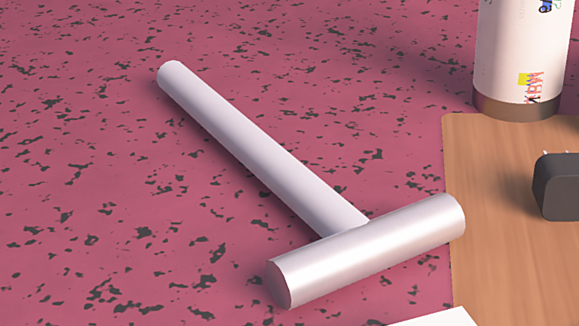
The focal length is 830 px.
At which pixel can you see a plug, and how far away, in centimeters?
(565, 187), 46.1 centimeters

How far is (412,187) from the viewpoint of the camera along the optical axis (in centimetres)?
51.1

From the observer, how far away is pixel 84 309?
1.400 feet

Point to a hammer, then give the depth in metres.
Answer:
[315, 204], 0.459 metres

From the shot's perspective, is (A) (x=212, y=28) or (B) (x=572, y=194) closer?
(B) (x=572, y=194)

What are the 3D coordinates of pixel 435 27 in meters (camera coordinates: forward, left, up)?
(0.728, -0.128, 0.119)

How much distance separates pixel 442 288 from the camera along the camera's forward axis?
42.9 cm

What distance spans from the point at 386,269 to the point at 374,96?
20.5cm

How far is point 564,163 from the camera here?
46.8 centimetres

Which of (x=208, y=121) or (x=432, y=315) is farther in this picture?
(x=208, y=121)

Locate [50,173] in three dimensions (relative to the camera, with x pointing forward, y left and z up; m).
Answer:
(0.544, 0.158, -0.007)

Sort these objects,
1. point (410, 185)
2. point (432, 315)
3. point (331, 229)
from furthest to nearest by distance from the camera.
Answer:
point (410, 185)
point (331, 229)
point (432, 315)

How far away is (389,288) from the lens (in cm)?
43.1

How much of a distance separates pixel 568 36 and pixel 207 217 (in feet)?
0.890

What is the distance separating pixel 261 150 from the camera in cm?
51.0

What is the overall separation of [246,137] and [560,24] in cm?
21.8

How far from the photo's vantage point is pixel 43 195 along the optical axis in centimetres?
52.2

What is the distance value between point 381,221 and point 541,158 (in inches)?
4.35

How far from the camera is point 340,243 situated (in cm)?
42.1
